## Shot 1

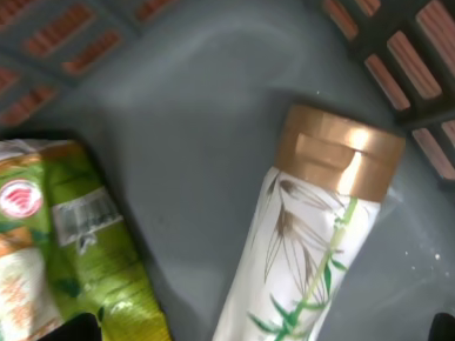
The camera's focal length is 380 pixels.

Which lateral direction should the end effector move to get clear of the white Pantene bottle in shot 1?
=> left
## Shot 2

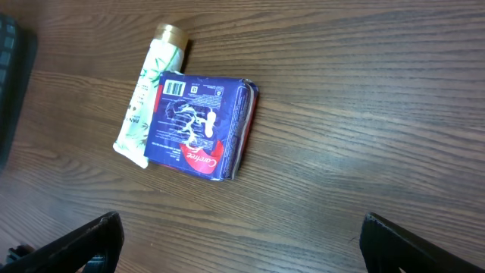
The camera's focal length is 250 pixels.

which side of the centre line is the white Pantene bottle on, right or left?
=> left
